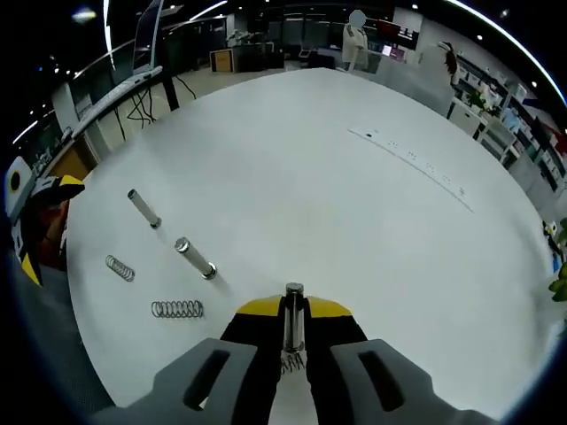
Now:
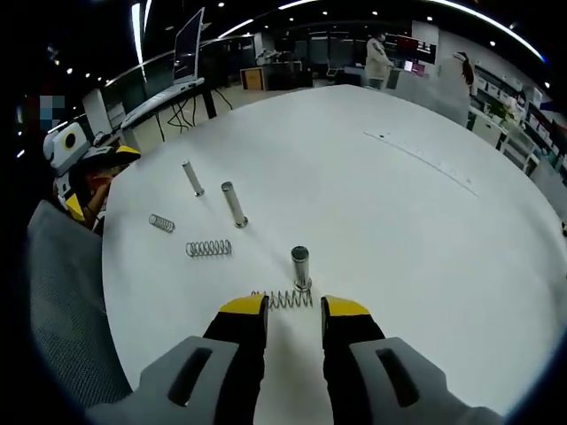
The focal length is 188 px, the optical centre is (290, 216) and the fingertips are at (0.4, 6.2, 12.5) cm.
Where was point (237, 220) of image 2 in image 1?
[204, 271]
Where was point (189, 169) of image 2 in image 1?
[137, 200]
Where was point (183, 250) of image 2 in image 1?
[149, 309]
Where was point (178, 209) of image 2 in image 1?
[135, 246]
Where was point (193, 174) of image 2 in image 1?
[144, 204]
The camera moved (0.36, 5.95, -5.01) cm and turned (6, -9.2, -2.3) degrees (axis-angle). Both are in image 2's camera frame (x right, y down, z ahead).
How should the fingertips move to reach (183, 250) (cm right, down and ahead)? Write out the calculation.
Match in image 1: (149, 309)
Lens distortion: too large to triangulate
Depth by eye ≈ 19.8 cm
Right of the camera ≈ -12.9 cm
Down from the camera ≈ 4.1 cm
From the fingertips = (right, down, depth) − fingertips = (-12.9, 4.1, 19.8) − (0.4, 6.2, 12.5) = (-13.3, -2.1, 7.3) cm
If I closed now, would that point be between the fingertips? no
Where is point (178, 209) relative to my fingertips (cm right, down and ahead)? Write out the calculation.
Match in image 1: (135, 246)
Lens distortion: too large to triangulate
Depth by eye ≈ 24.7 cm
Right of the camera ≈ -16.9 cm
Down from the camera ≈ -1.0 cm
From the fingertips = (right, down, depth) − fingertips = (-16.9, -1.0, 24.7) − (0.4, 6.2, 12.5) = (-17.3, -7.2, 12.2) cm
If I closed now, would that point be between the fingertips? no
